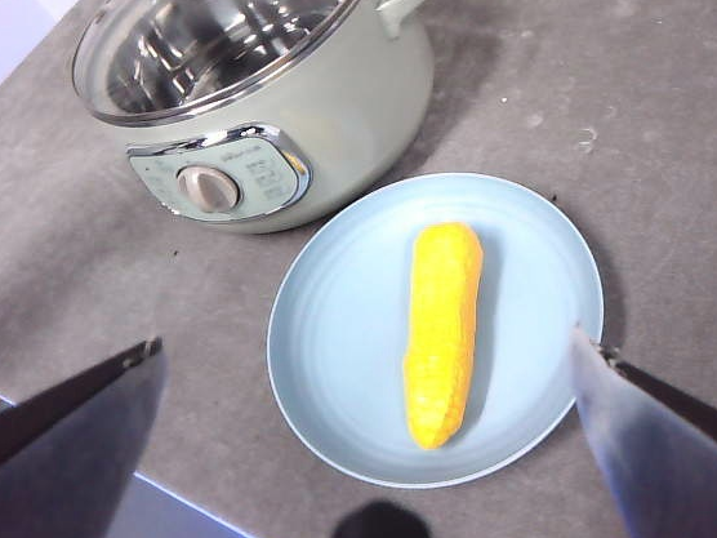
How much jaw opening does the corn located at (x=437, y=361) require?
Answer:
Width-wise, the corn located at (x=437, y=361) comes in at 3.5 centimeters.
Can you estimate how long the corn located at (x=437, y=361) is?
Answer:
The estimate for the length of the corn located at (x=437, y=361) is 12.6 centimeters.
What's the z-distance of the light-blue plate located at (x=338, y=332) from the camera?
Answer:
The estimated depth of the light-blue plate located at (x=338, y=332) from the camera is 37.3 centimeters.
